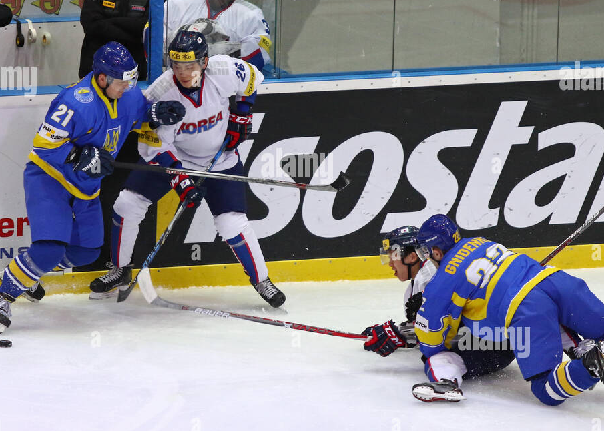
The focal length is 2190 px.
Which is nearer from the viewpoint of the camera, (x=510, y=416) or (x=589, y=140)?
(x=510, y=416)

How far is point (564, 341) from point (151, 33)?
3213mm

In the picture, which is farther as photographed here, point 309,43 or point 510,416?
point 309,43

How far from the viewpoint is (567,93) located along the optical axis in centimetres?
1150

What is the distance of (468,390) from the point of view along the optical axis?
8.22m

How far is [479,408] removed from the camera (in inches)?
309

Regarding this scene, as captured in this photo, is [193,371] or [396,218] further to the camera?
[396,218]

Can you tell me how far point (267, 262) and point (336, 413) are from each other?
3.37 m

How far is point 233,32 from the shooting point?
1097 cm

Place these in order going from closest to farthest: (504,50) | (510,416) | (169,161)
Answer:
1. (510,416)
2. (169,161)
3. (504,50)

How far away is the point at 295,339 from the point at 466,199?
7.07 ft

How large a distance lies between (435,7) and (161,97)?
3.05 m

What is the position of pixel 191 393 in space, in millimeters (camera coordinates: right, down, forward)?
(-409, 660, 8091)

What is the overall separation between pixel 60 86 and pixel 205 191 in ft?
3.13

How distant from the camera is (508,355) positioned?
840cm

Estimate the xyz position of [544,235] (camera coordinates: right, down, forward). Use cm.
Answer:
(128, 10, 1153)

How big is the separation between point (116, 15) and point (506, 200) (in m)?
2.28

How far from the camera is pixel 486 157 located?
11328 millimetres

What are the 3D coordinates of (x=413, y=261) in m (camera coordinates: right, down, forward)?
(0.43, 0.17, 8.38)

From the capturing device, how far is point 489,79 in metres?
11.3

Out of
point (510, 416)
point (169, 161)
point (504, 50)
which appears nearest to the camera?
point (510, 416)

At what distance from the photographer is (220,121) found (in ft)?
32.7

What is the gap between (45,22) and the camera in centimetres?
1483
